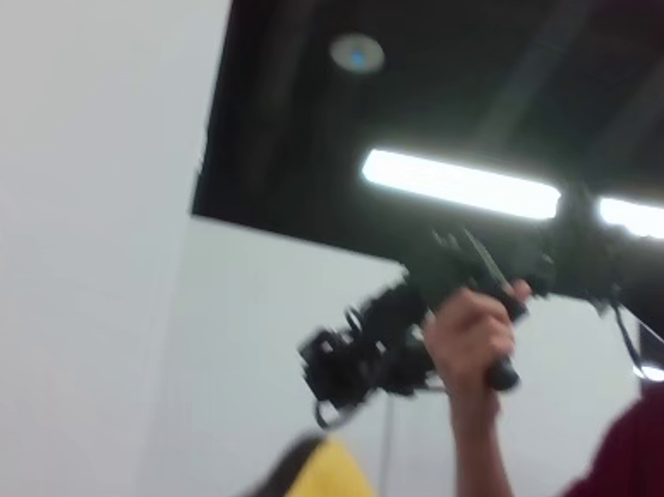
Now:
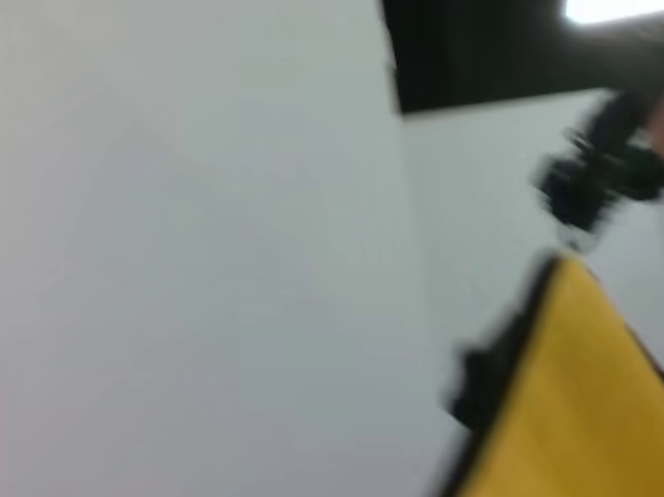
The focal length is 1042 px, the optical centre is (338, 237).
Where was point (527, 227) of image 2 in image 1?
[269, 364]
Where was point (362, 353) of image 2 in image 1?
[71, 459]
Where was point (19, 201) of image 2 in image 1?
out of view
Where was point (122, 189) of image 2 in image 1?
out of view
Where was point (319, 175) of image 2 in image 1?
[94, 259]
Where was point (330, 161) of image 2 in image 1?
[109, 249]
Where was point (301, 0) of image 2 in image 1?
[137, 80]
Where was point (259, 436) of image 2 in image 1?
out of view
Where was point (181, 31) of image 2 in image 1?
[2, 62]
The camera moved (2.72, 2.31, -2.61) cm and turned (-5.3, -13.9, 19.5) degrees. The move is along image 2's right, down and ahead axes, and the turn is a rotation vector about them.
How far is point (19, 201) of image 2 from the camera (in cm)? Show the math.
Same point in image 1: out of view, so can't triangulate
Estimated depth ~ 86.6 cm
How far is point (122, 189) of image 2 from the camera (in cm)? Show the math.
Same point in image 1: out of view, so can't triangulate
Estimated depth ~ 87.4 cm
